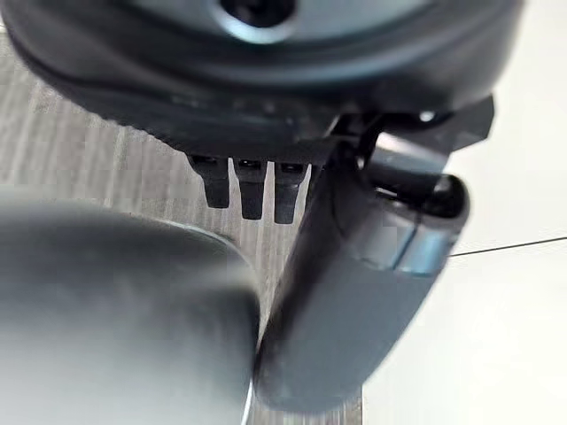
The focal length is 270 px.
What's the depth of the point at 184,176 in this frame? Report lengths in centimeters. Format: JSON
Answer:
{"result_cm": 60.2}
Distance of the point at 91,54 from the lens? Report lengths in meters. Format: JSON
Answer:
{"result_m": 0.044}
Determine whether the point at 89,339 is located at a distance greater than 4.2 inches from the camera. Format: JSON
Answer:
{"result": false}
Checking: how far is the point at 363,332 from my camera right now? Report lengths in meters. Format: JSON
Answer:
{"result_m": 0.065}
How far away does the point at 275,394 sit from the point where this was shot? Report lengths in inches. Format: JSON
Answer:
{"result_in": 3.7}
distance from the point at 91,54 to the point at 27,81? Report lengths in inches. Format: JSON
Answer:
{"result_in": 29.9}
